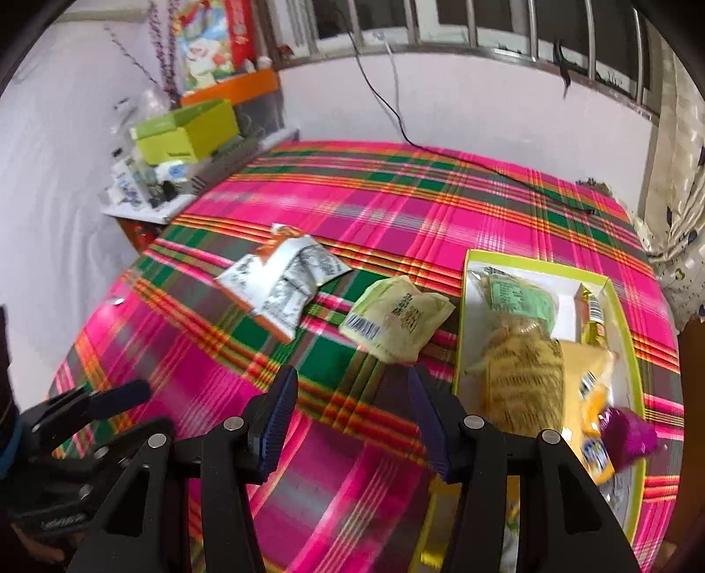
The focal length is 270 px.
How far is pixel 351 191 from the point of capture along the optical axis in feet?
1.157

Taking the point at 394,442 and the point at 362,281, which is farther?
the point at 362,281

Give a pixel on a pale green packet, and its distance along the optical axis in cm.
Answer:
[397,320], 18.9 cm

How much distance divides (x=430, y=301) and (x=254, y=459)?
16.5 centimetres

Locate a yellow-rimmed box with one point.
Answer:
[463,304]

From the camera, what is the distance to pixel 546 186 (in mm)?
329

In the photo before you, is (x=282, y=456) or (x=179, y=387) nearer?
(x=282, y=456)

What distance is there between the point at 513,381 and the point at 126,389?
231 millimetres

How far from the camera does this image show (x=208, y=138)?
45.0cm

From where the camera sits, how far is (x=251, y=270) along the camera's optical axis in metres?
0.209

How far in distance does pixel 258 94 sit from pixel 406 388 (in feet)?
2.547

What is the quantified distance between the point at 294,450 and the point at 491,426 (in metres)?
0.134

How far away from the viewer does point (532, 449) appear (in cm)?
6.2

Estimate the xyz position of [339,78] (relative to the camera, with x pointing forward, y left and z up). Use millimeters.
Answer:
(536, 31, 581)

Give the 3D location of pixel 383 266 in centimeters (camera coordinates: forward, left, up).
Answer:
(25.2, -3.0, 3.2)

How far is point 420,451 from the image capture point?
0.484 feet

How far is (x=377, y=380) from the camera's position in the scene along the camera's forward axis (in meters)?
0.184

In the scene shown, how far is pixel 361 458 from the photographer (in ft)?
0.492

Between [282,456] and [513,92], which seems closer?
[282,456]

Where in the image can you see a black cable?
(441, 152)
